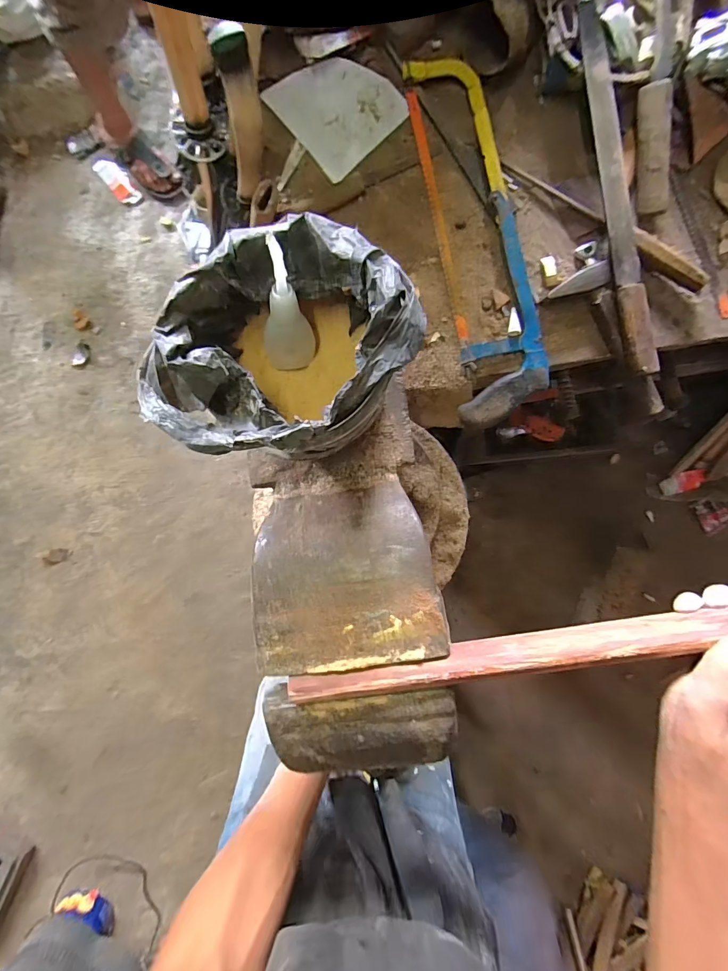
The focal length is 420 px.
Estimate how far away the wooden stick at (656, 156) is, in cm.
47.0
